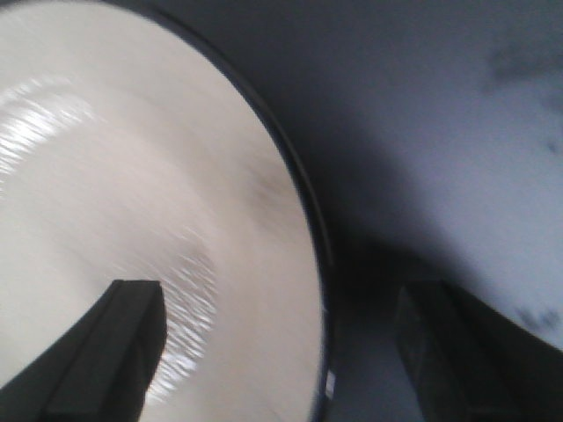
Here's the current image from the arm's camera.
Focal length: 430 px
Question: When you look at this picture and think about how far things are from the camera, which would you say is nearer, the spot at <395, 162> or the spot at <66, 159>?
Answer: The spot at <395, 162>.

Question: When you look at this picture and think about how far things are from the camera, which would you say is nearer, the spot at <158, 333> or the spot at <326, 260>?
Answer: The spot at <158, 333>.

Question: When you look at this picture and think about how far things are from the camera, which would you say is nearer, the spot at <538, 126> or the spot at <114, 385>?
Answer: The spot at <114, 385>.

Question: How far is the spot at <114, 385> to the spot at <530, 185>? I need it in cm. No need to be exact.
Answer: 12 cm.

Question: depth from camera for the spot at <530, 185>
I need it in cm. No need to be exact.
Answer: 13 cm.

